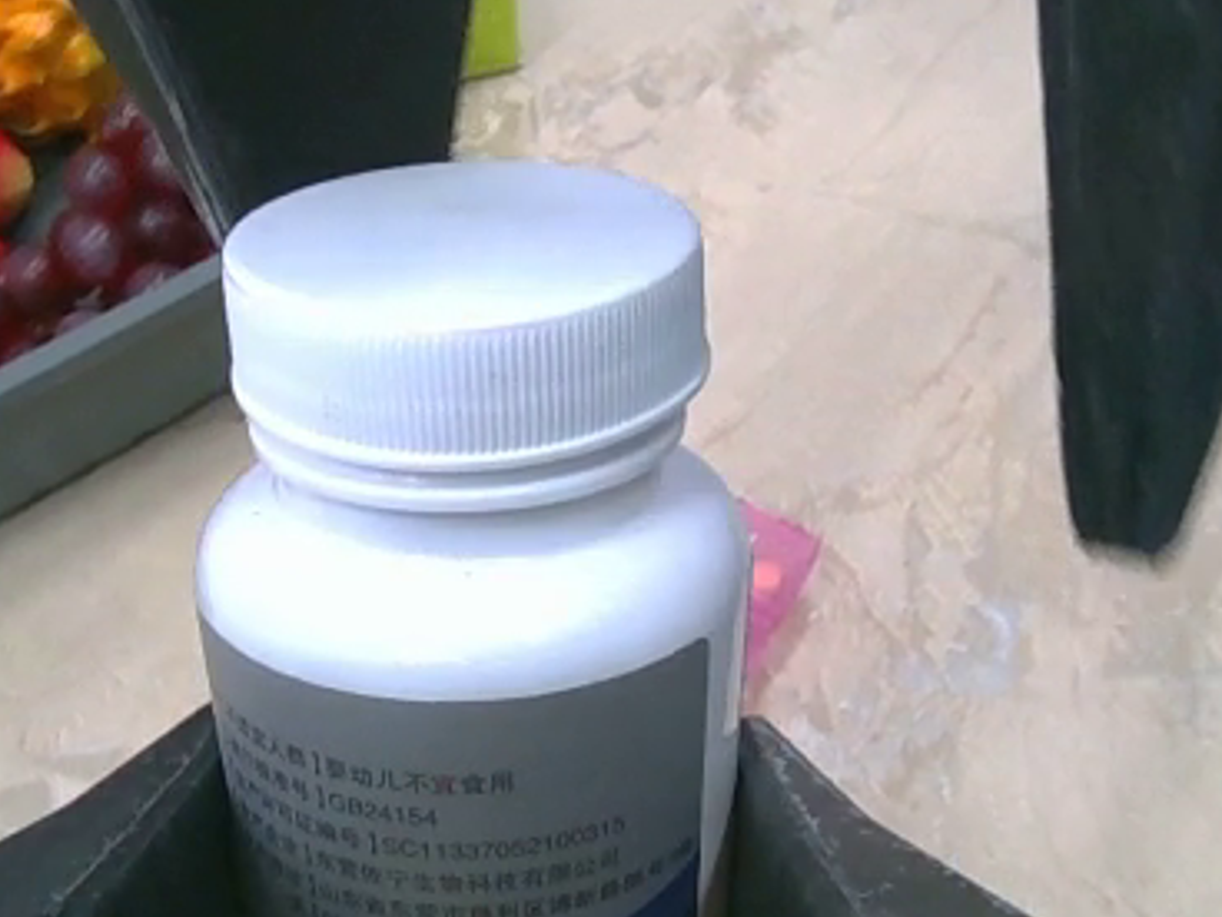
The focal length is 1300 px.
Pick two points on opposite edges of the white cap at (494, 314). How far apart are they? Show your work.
Actual size ≈ 3.7 cm
Endpoints: (230, 332), (700, 301)
Size in pixels = √((700 - 230)² + (332 - 301)²) = 471 px
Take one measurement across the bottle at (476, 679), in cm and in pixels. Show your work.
Actual size ≈ 4.6 cm
Endpoints: (216, 719), (741, 639)
Size in pixels = √((741 - 216)² + (719 - 639)²) = 531 px
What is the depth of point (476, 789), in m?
0.103
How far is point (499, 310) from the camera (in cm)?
9.3
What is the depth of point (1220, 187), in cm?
8.4
